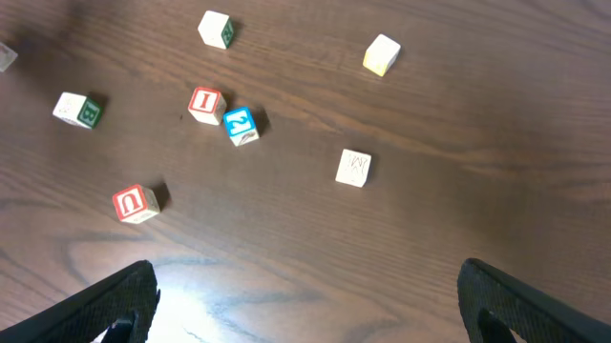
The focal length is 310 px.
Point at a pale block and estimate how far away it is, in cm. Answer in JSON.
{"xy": [353, 171], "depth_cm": 32.4}
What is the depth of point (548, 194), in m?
0.340
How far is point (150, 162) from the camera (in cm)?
36.5
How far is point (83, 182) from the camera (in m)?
0.361
